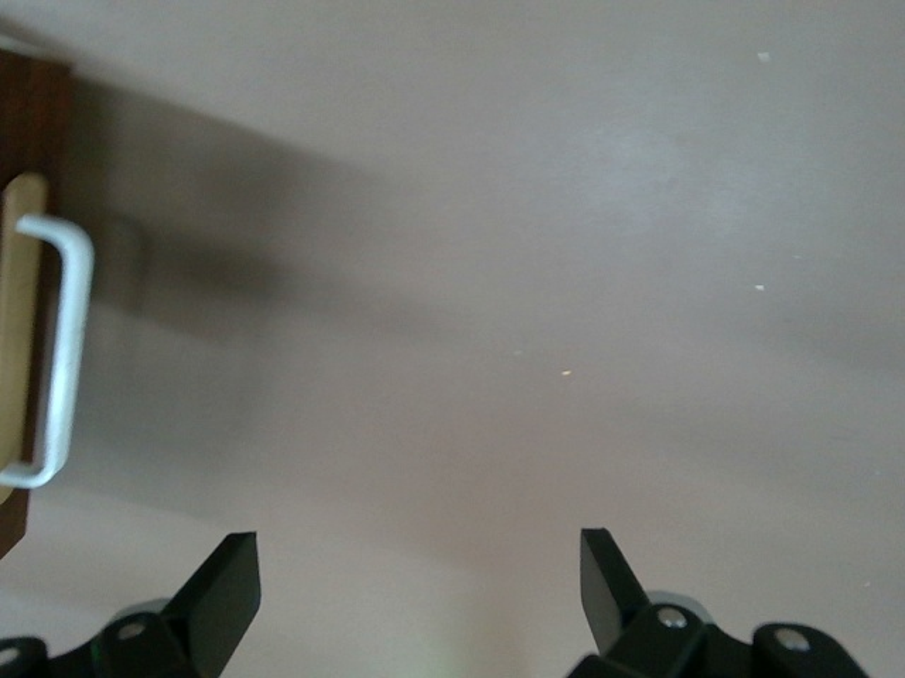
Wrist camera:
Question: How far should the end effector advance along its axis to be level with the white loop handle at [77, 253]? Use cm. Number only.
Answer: 14.0

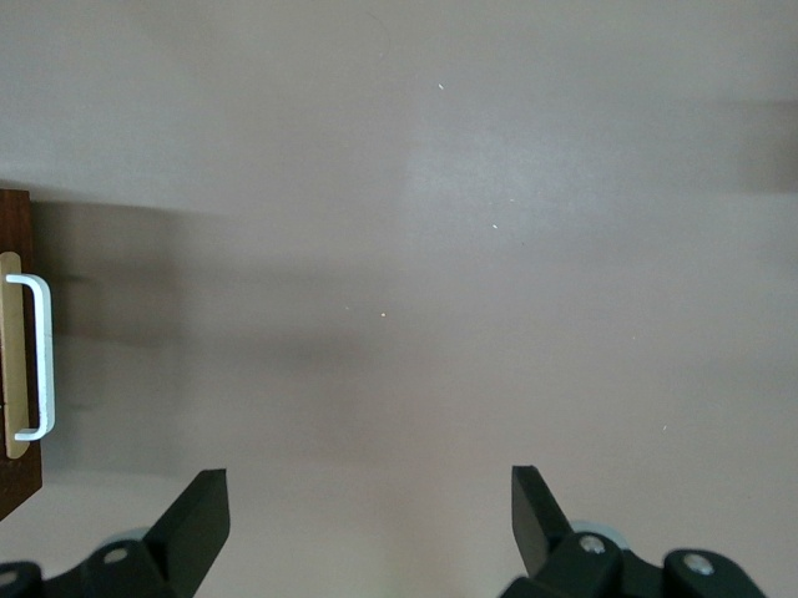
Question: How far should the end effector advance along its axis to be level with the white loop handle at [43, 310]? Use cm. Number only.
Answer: 30.3

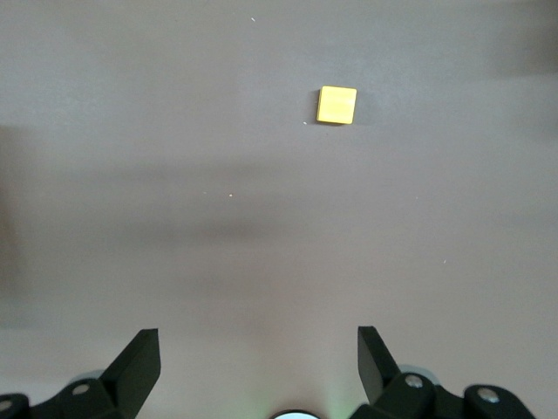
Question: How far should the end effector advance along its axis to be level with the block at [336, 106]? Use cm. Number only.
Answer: 35.7

